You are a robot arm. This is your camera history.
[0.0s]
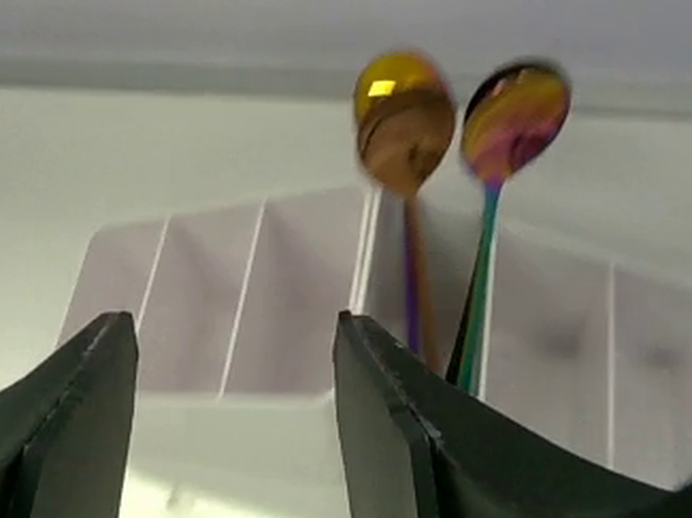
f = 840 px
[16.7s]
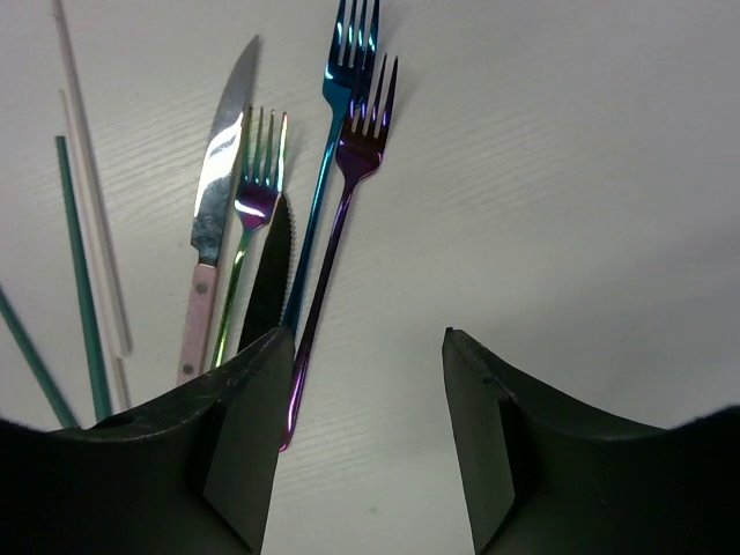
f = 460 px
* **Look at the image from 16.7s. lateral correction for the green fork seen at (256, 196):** Left
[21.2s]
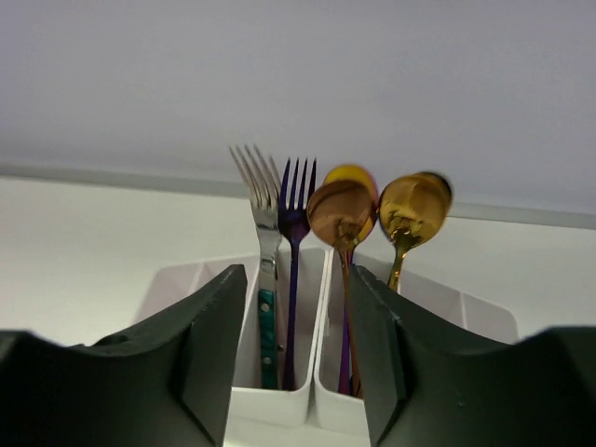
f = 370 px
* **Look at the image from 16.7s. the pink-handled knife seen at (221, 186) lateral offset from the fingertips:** 77 millimeters left
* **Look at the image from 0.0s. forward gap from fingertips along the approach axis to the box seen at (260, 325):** 118 millimeters
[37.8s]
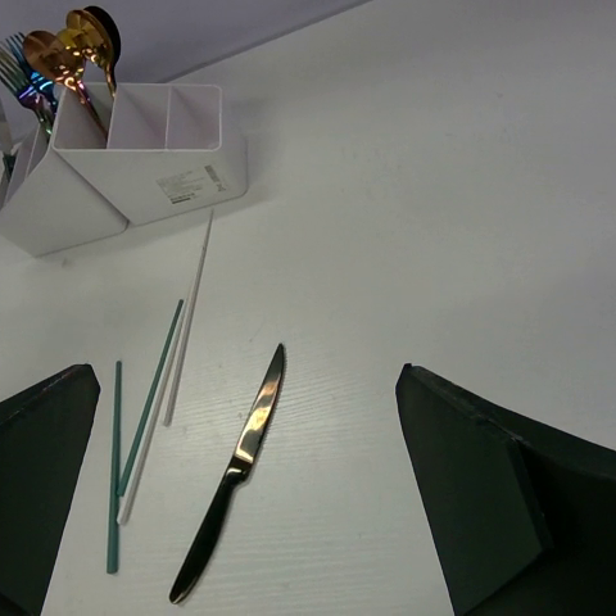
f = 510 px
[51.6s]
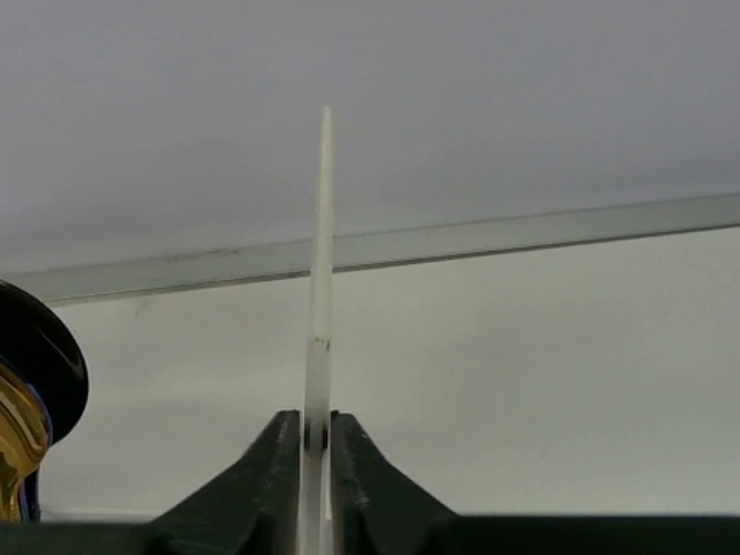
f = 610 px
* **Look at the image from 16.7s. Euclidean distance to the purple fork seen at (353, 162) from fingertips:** 113 millimeters
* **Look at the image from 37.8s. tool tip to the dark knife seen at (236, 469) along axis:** 83 millimeters
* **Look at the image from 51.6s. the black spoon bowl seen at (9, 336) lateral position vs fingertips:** 59 millimeters left
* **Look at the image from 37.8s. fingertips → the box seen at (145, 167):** 385 millimeters
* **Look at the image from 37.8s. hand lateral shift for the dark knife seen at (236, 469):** 6 millimeters left
